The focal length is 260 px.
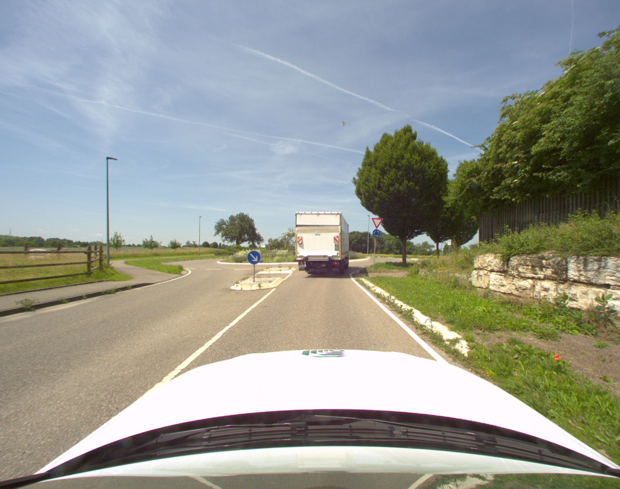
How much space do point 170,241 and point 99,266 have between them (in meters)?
47.5

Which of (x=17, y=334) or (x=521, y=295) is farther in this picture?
(x=521, y=295)

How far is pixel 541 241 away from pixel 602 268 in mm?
1661

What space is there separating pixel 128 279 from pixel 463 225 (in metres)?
28.2

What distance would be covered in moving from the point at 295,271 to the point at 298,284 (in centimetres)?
680

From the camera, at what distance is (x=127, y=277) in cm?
1480

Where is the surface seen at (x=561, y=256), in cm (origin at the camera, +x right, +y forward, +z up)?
(477, 475, -23)

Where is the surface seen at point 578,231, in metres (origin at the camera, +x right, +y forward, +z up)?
(5.17, 4.84, 0.25)

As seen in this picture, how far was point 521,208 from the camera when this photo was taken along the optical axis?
8677mm

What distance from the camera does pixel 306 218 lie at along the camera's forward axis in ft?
47.1

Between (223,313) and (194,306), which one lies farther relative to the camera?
(194,306)

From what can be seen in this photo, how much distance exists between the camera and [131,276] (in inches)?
633

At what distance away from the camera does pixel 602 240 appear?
448 centimetres

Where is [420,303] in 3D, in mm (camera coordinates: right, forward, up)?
(2721, 6293, -1431)

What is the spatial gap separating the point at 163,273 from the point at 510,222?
770 inches

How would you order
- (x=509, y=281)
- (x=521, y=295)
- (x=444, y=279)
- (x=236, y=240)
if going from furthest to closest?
(x=236, y=240), (x=444, y=279), (x=509, y=281), (x=521, y=295)

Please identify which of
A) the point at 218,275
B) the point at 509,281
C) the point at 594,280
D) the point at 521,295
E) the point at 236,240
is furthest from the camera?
the point at 236,240

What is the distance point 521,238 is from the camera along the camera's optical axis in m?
6.39

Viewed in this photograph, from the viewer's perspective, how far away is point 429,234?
2674cm

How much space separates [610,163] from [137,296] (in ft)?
44.0

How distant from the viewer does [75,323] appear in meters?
5.91

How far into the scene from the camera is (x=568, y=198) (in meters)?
7.08

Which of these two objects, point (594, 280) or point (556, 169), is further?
point (556, 169)
